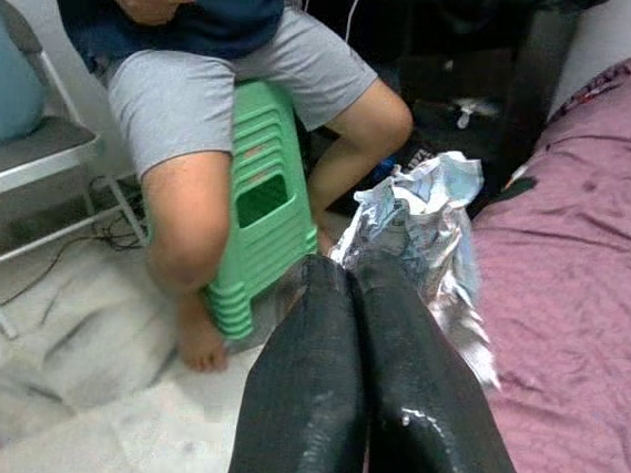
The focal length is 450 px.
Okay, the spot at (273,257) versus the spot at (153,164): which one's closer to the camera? the spot at (153,164)
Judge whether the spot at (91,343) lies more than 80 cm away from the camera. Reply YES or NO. YES
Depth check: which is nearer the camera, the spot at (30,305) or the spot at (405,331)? the spot at (405,331)
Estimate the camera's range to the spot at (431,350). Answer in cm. 6 cm
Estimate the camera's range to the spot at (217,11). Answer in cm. 73 cm
